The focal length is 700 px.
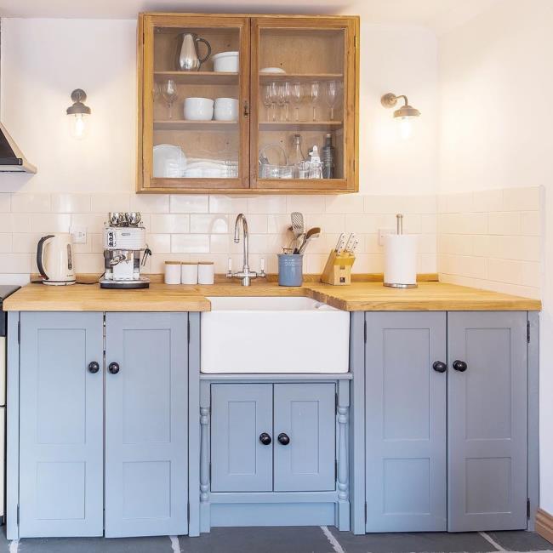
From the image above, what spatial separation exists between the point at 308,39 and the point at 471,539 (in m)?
2.16

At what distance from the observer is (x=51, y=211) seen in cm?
329

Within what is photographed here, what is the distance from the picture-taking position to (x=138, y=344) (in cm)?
249

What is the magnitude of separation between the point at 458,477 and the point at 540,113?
1368mm

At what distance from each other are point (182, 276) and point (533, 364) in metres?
1.60

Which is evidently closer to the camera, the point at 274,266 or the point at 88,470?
the point at 88,470

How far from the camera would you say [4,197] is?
3271mm

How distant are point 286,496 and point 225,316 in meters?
0.71

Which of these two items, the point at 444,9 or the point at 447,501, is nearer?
the point at 447,501

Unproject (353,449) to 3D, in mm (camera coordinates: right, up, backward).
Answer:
(282, -633, -2549)

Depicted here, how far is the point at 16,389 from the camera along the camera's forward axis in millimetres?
2463

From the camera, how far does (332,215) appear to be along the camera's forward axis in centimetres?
341

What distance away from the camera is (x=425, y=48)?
3428 millimetres

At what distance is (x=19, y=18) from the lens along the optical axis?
10.6 feet

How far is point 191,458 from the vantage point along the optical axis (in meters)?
2.52

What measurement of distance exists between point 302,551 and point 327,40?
2.12m

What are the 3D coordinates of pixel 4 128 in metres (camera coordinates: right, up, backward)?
(-1.19, 0.65, -3.04)

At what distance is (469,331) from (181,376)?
1.06m

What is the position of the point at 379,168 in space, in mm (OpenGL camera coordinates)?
(506, 531, -3436)

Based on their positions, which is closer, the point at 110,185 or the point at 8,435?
the point at 8,435

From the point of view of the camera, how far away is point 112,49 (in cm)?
329
